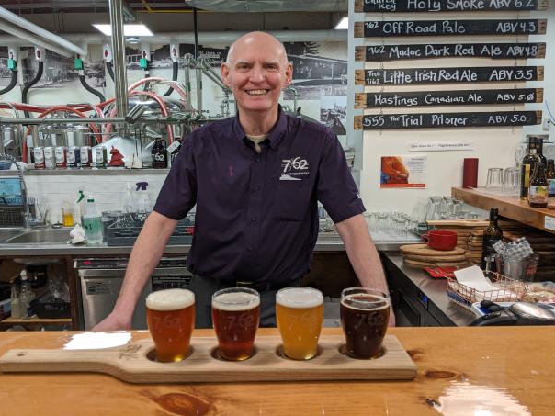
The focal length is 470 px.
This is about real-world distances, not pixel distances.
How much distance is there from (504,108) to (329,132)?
6.76 feet

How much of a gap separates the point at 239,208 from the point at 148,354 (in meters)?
1.15

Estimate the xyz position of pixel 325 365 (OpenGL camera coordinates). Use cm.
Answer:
(9, -28, -82)

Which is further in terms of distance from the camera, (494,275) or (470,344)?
(494,275)

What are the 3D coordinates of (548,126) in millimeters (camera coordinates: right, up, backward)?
(3341, 1010, -5807)

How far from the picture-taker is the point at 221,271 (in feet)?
6.51

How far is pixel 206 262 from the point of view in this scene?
6.62 feet

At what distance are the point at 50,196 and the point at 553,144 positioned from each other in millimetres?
3816

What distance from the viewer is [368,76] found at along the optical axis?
134 inches

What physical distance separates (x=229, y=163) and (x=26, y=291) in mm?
2358

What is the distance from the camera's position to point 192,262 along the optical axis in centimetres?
206

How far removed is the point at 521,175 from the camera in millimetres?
2946

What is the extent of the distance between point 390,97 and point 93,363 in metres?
3.02

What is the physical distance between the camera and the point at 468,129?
3.53m

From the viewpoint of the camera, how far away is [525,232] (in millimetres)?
2769

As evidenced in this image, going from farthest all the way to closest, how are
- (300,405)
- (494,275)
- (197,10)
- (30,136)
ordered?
(197,10)
(30,136)
(494,275)
(300,405)

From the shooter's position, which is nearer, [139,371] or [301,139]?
[139,371]

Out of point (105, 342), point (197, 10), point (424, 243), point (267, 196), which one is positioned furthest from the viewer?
point (197, 10)

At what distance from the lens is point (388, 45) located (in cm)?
336

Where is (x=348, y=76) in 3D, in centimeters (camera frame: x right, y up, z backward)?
(61, 112, -398)

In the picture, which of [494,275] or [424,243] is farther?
[424,243]

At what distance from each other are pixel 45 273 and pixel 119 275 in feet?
2.96

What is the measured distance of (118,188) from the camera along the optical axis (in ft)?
12.4
